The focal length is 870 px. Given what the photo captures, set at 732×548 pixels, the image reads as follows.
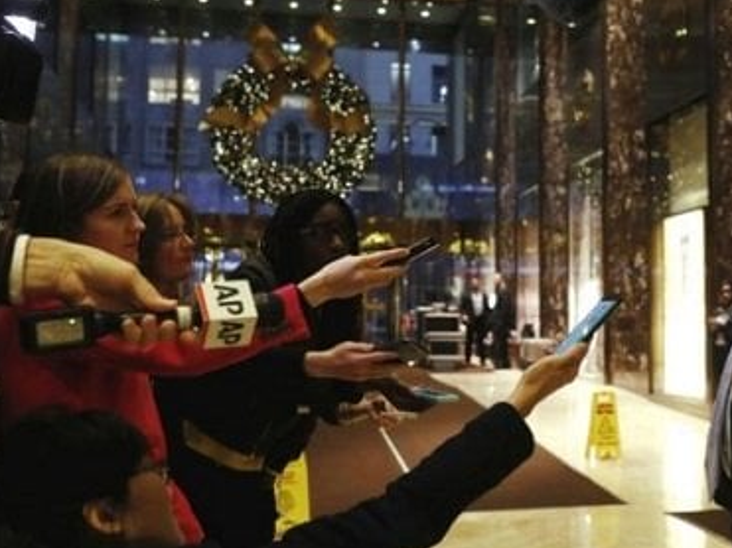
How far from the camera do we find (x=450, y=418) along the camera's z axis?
305 inches

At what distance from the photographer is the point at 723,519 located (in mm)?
4039

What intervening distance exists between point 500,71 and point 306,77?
151 inches

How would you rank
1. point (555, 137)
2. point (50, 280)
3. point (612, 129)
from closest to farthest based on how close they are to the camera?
1. point (50, 280)
2. point (612, 129)
3. point (555, 137)

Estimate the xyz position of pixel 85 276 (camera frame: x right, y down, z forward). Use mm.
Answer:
(-293, 4, 950)

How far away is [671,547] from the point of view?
367 cm

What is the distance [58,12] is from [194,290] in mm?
13005

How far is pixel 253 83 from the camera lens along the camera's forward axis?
44.9 feet

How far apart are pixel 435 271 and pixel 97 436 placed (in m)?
16.8

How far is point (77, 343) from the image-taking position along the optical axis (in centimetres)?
91

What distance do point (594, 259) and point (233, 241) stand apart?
7791 millimetres

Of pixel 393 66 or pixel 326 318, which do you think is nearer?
pixel 326 318

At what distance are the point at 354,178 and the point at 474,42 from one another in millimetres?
4543

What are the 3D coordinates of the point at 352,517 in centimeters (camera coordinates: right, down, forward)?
(-1, 25, 89)

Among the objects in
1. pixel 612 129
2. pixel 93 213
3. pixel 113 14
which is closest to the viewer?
pixel 93 213

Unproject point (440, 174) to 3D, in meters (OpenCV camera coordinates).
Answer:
(1.53, -2.01, 17.70)

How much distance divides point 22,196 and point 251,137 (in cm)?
1284

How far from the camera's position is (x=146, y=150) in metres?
17.1

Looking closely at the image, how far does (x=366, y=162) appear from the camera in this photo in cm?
1433

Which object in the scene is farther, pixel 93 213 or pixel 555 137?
pixel 555 137

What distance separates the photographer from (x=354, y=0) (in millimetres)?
17479

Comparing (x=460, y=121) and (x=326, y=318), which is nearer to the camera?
(x=326, y=318)

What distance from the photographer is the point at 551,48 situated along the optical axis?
12.8 m
